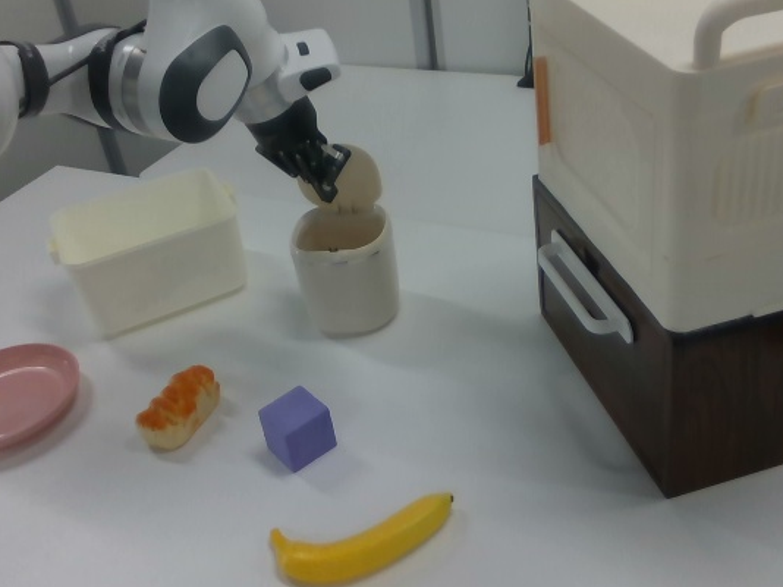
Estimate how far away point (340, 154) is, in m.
0.996
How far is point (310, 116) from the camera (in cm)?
96.7
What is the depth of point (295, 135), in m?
0.960
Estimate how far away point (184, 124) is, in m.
0.805
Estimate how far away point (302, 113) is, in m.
0.953
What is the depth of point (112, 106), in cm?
82.3
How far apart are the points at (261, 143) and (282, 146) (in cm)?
2.5
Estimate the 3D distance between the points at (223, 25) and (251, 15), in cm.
3.6
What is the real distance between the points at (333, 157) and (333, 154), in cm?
0.4
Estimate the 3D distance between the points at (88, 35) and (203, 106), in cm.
14.8
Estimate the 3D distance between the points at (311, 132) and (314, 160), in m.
0.044
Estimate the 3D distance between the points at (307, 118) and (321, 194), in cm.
14.0
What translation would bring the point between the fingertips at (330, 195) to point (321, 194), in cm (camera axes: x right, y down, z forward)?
-1.0, -0.1, -1.4
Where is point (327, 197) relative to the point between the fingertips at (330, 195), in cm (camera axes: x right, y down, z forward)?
-0.2, 0.3, -1.7
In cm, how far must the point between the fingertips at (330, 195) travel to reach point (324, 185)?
3.5
